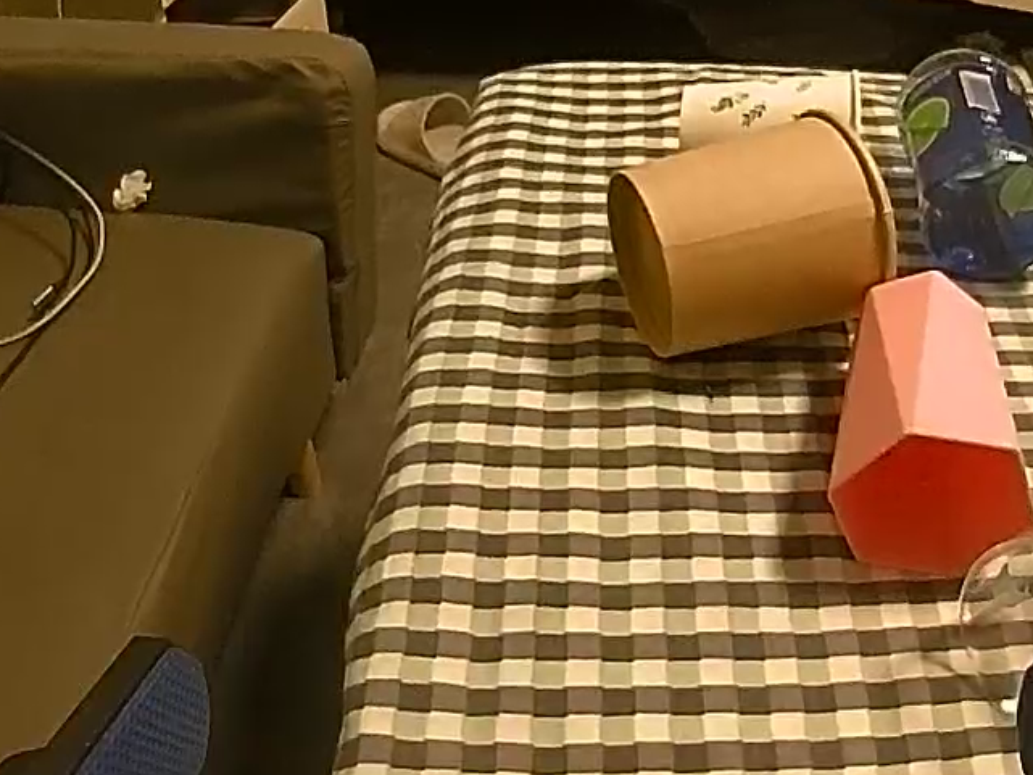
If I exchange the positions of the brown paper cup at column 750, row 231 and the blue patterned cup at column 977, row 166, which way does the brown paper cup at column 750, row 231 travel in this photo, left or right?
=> right
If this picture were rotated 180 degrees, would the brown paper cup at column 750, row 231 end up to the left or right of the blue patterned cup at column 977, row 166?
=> right
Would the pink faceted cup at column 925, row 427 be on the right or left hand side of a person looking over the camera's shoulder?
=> right
